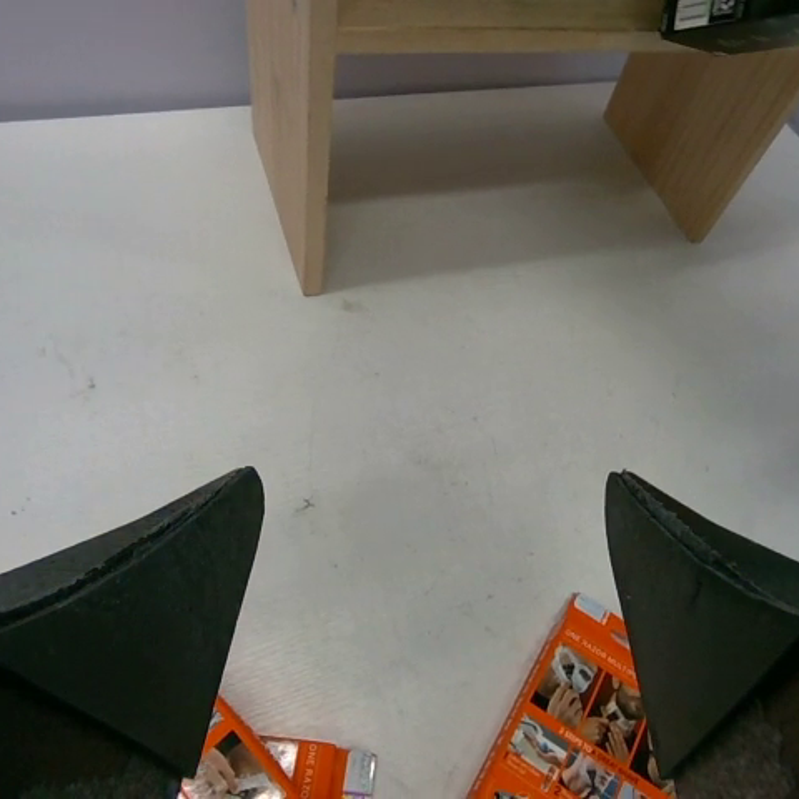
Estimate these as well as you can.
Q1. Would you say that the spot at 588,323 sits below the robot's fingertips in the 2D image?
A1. No.

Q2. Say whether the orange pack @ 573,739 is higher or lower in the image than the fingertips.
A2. Lower.

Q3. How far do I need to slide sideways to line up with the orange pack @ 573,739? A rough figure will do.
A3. Right 0.07 m.

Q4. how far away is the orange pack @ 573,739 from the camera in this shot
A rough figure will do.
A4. 0.36 m.

